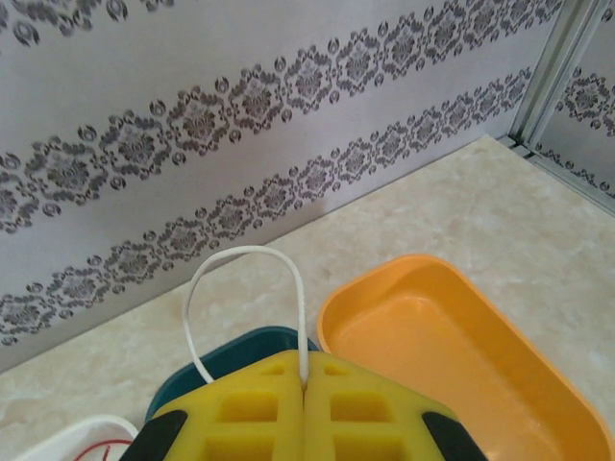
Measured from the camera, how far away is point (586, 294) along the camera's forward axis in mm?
431

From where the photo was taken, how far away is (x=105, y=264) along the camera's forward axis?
0.401 metres

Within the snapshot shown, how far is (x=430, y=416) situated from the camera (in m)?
0.063

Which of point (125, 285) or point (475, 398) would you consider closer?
point (475, 398)

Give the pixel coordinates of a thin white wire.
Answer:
[241, 250]

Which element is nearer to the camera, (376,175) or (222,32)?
(222,32)

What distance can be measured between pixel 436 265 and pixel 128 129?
32.5 cm

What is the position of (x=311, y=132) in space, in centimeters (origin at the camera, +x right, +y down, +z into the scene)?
(1.2, -11.5, 42.7)

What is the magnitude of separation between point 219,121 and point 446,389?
34.4 cm

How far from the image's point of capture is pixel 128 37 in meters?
0.275

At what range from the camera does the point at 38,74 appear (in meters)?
0.262

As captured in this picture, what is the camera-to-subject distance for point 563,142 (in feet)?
1.982

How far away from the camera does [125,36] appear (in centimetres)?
27.4

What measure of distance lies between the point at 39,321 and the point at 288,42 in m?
0.387

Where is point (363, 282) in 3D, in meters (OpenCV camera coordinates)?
(0.065, 0.051, 0.396)

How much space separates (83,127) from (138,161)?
0.181 feet

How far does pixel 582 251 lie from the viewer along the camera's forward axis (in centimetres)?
46.7

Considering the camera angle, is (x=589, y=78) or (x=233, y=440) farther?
(x=589, y=78)
